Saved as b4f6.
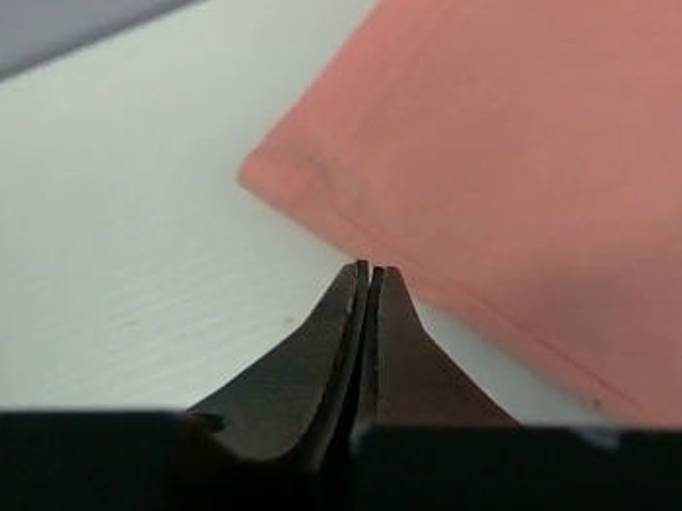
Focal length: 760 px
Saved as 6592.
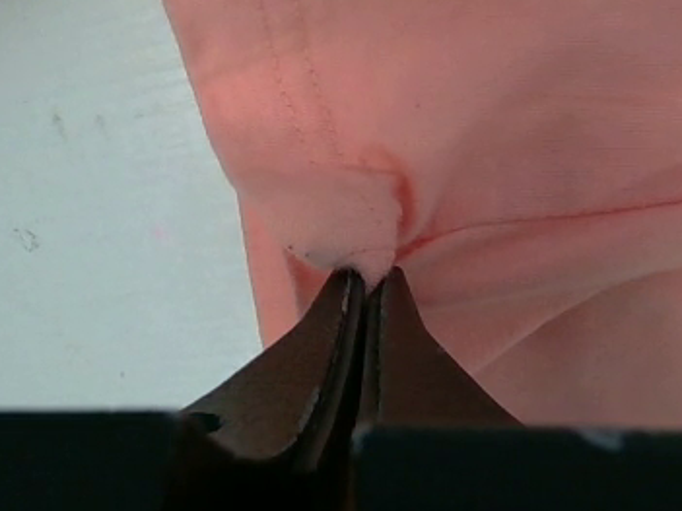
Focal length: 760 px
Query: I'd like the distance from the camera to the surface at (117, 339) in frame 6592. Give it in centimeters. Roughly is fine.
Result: 20 cm.
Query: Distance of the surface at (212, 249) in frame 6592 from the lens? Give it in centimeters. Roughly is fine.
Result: 19 cm.
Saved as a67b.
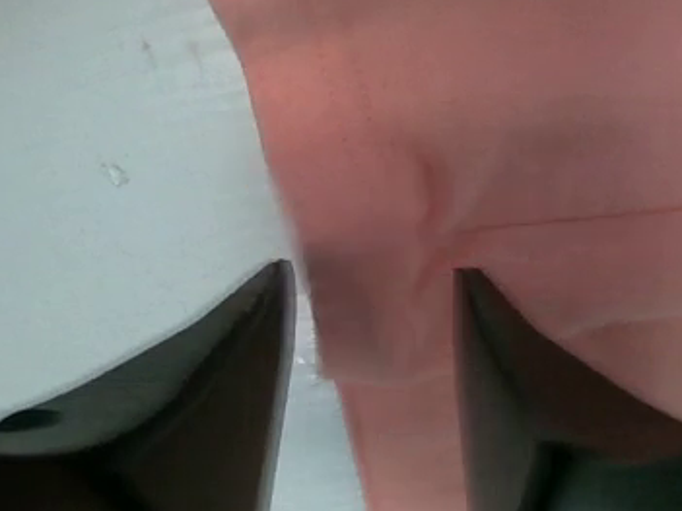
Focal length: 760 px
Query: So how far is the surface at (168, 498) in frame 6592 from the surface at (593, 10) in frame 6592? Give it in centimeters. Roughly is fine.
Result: 15 cm.
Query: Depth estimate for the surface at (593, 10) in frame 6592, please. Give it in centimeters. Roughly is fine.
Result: 15 cm.
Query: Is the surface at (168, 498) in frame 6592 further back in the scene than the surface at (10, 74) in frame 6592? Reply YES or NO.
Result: NO.
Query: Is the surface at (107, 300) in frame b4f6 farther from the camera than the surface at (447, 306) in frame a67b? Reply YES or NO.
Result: YES.
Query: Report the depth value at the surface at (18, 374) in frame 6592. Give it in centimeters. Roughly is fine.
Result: 21 cm.
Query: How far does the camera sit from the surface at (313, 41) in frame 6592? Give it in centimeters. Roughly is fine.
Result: 16 cm.
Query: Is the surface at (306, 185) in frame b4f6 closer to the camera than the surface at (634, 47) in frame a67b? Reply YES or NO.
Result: NO.
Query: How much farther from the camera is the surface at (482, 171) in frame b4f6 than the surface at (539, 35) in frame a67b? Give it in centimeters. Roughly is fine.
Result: 10 cm.
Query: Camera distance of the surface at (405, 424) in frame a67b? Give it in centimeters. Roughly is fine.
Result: 19 cm.
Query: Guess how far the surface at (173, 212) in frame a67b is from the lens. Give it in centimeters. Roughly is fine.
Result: 19 cm.
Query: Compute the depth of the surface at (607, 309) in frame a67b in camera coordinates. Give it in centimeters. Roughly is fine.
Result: 17 cm.
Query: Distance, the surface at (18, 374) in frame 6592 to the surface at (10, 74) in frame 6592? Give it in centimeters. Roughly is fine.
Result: 8 cm.
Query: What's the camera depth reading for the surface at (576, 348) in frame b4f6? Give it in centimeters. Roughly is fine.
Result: 25 cm.
